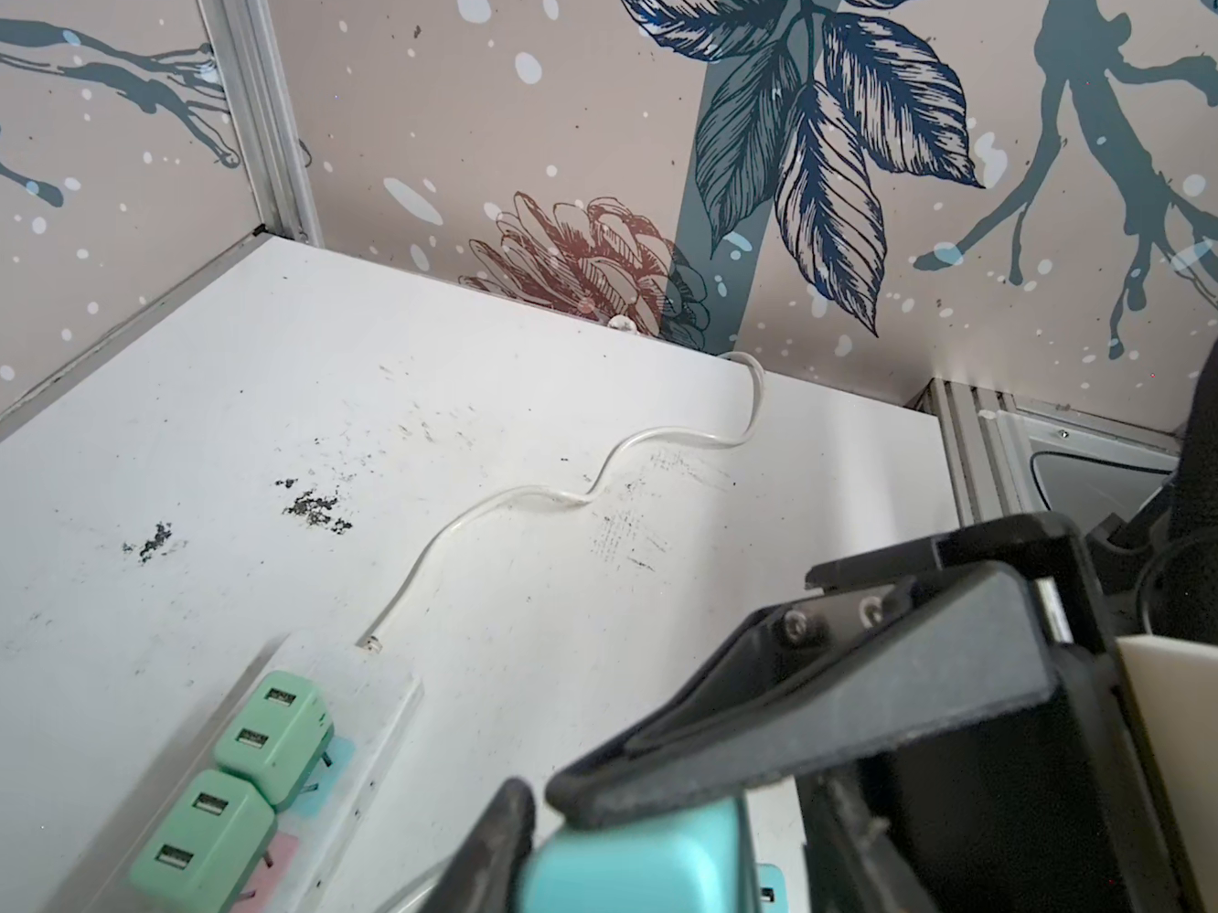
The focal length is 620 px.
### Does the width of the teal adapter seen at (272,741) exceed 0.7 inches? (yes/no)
Yes

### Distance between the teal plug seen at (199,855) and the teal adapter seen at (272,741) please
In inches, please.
~1.6 inches

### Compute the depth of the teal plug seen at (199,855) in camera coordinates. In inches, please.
~9.2 inches

